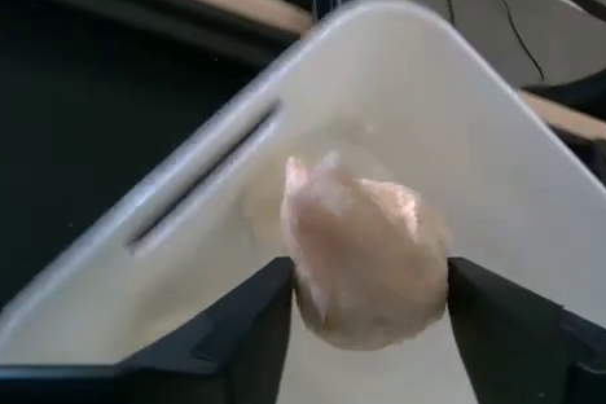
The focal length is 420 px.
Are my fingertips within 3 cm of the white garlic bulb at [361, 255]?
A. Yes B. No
A
